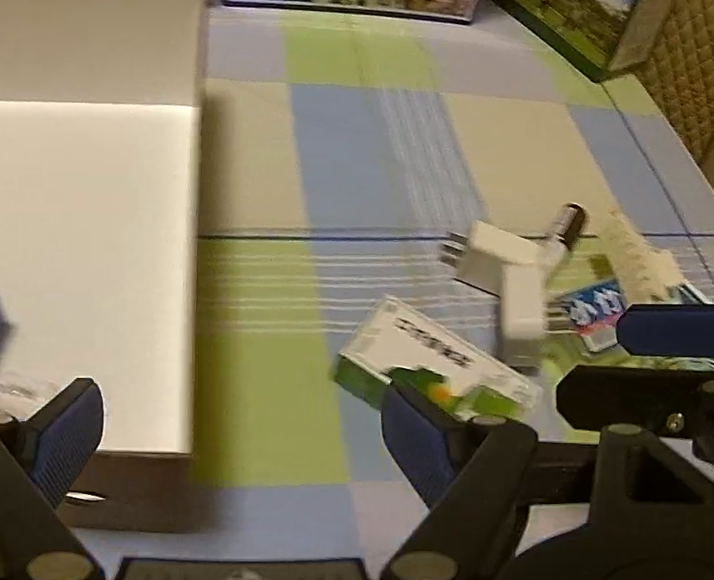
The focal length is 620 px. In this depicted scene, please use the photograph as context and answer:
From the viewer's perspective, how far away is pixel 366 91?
541mm

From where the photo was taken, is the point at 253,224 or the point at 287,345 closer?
the point at 287,345

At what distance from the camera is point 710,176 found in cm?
109.2

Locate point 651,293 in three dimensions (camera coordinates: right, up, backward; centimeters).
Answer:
(20.5, -0.6, -39.7)

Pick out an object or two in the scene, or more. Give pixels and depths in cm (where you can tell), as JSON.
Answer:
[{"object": "brown box", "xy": [195, 175]}, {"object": "small white bottle", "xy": [1, 390], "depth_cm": 28.1}]

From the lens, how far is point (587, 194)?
529 millimetres

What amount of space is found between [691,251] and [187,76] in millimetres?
472

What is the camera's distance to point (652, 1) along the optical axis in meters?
0.578

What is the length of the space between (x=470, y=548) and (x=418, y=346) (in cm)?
29.2

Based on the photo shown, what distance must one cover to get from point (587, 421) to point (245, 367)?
0.228 m

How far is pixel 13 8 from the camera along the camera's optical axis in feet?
1.210

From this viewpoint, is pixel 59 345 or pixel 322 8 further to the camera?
pixel 322 8

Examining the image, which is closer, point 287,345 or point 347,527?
point 347,527

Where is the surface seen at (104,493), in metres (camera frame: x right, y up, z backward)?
(-0.099, -0.085, -0.228)

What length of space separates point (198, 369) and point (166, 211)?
123mm

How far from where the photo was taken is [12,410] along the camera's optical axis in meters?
0.280

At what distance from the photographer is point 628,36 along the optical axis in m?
0.605

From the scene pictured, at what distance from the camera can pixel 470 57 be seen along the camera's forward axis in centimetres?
61.5
